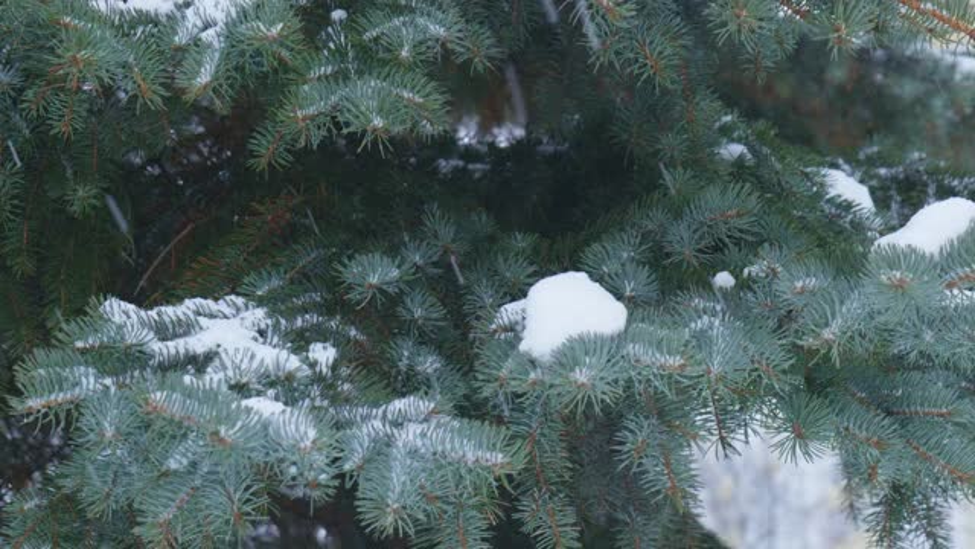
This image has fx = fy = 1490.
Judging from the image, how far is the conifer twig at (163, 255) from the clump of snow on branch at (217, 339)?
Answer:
~0.37 metres
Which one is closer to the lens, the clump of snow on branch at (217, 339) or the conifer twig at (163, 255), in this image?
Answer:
The clump of snow on branch is closer.
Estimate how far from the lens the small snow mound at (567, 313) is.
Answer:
Looks like 1.27 metres.
